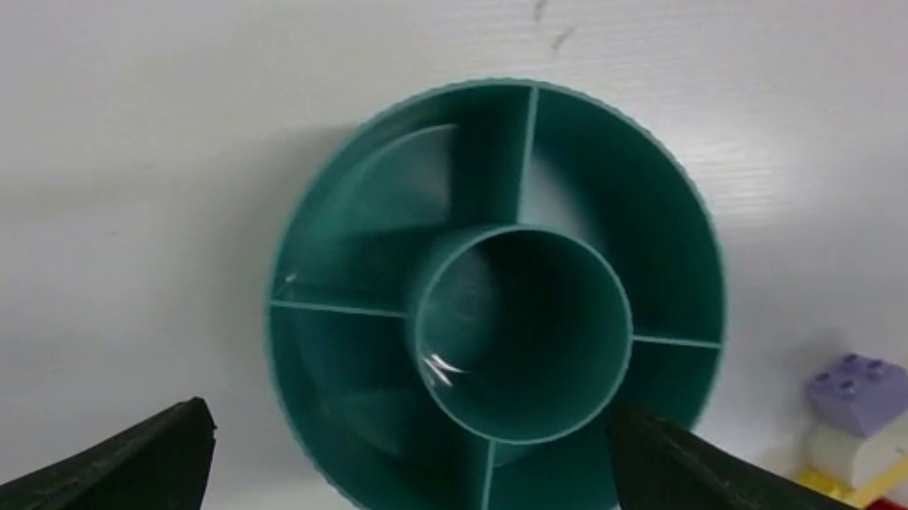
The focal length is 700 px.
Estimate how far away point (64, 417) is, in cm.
29.4
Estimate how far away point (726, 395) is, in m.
0.331
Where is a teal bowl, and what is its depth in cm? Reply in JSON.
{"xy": [500, 270], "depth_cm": 27.9}
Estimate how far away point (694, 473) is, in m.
0.100
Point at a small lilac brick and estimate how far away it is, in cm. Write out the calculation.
Position in the image: (859, 394)
Edge pixels: (822, 420), (897, 367)
Size in pixels = sqrt((897 - 822)^2 + (420 - 367)^2) = 92 px
Physical size ≈ 4.0 cm
Depth = focal length * physical size / size in pixels = 700 * 4.0 / 92 = 30.4 cm
